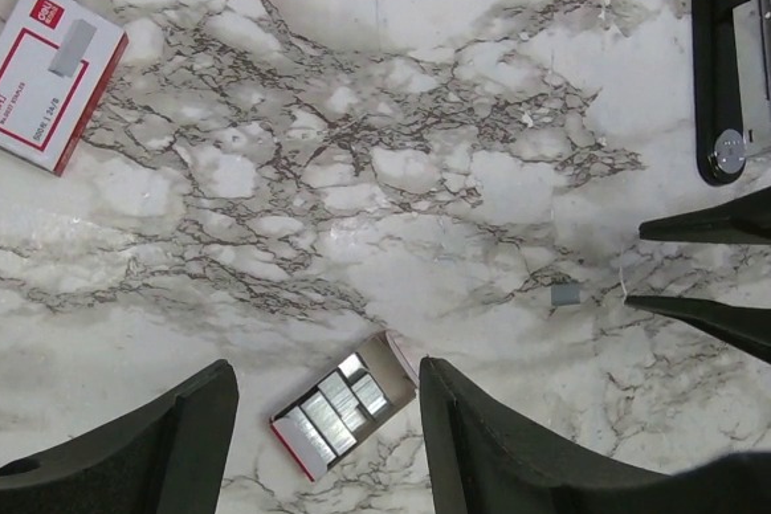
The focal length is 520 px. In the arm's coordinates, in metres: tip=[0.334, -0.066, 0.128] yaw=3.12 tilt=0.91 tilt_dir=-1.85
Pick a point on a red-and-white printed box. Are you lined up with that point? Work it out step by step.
Red-and-white printed box: pixel (45, 76)
Where the gripper would land, going straight down: (264, 341)
Error right in the image ≈ -0.092 m
Error up in the image ≈ 0.112 m
Image right, in the arm's axes = (cos(yaw), sin(yaw)) = (cos(3.12), sin(3.12)) = (-1.000, 0.022)
Image up, in the arm's axes = (-sin(yaw), cos(yaw)) = (-0.022, -1.000)
Move = error right × image right + error up × image up = -0.092 × (-1.000, 0.022) + 0.112 × (-0.022, -1.000) = (0.090, -0.114) m
Goal = tip + move = (0.334, -0.066) + (0.090, -0.114) = (0.424, -0.180) m
Distance to move = √(0.090² + (-0.114)²) = 0.145 m
Lined up (within 0.02 m)? 0.145 ≥ 0.02, so no
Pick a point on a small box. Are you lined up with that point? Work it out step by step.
Small box: pixel (371, 384)
Where the gripper would land, going straight down: (264, 341)
Error right in the image ≈ 0.054 m
Error up in the image ≈ -0.024 m
Image right, in the arm's axes = (cos(yaw), sin(yaw)) = (cos(3.12), sin(3.12)) = (-1.000, 0.022)
Image up, in the arm's axes = (-sin(yaw), cos(yaw)) = (-0.022, -1.000)
Move = error right × image right + error up × image up = 0.054 × (-1.000, 0.022) + (-0.024) × (-0.022, -1.000) = (-0.053, 0.025) m
Goal = tip + move = (0.334, -0.066) + (-0.053, 0.025) = (0.281, -0.041) m
Distance to move = √((-0.053)² + 0.025²) = 0.059 m
Lined up (within 0.02 m)? 0.059 ≥ 0.02, so no
